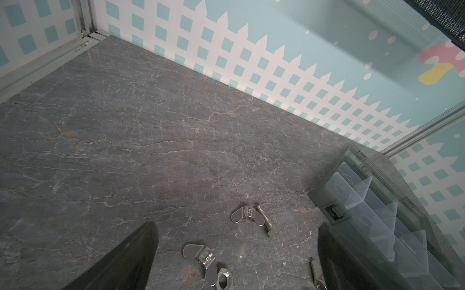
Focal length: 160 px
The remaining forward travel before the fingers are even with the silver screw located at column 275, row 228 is 11.7 cm.
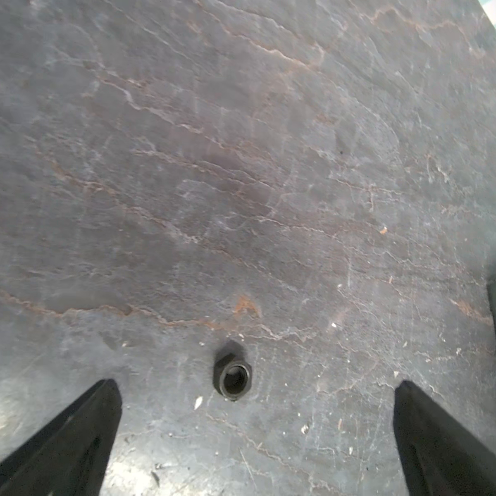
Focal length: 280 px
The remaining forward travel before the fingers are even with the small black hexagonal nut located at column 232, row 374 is 5.4 cm.
